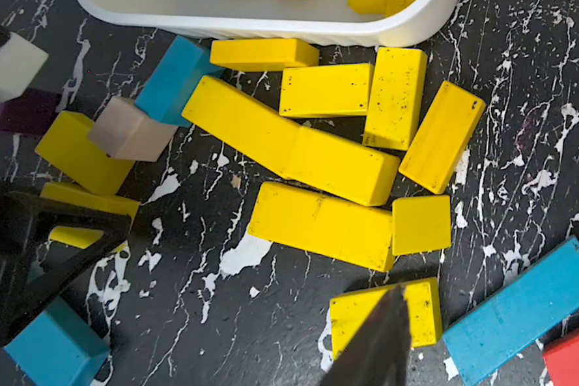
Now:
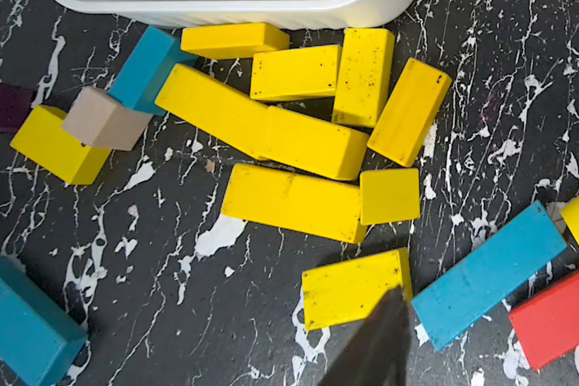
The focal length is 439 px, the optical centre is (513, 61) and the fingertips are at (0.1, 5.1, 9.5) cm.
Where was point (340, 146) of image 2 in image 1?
[373, 172]
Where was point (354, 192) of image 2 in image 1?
[385, 219]
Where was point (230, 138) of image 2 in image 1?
[257, 155]
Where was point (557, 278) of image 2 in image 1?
out of view
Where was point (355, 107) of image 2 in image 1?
[387, 130]
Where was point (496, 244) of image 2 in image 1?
[531, 280]
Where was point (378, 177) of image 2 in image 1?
[410, 204]
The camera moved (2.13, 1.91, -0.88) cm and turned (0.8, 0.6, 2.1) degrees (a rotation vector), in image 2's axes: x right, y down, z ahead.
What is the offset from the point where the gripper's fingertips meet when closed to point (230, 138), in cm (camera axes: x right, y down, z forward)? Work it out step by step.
In image 1: (257, 155)
Lens distortion: small
With the camera's turn undone = (257, 155) rotated by (-0.8, -0.6, -2.1) degrees = (254, 172)
Shift in y = 172 - 138 = 34 px
Pixels from centre = 172 - 61 = 111 px
Depth = (focal length * move down - pixels from centre * move ahead) / shift = (439 * 1.91 - 111 * (-0.88)) / 34 = (838.49 - (-97.68)) / 34 = 936.17 / 34 = 27.5 cm
Right of the camera: about -17.8 cm
Down from the camera: about 4.5 cm
From the fingertips = (right, down, depth) - fingertips = (-17.8, 4.5, 27.5) - (0.1, 5.1, 9.5) = (-17.9, -0.6, 18.0) cm
If I closed now, would that point be between the fingertips? no
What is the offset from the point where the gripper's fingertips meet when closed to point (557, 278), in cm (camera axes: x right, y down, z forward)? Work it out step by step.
In image 1: out of view, so can't triangulate
Estimated depth: about 25.5 cm
Right of the camera: about 2.6 cm
Down from the camera: about 11.8 cm
From the fingertips = (right, down, depth) - fingertips = (2.6, 11.8, 25.5) - (0.1, 5.1, 9.5) = (2.5, 6.7, 16.0) cm
If I closed now, would that point be between the fingertips? no
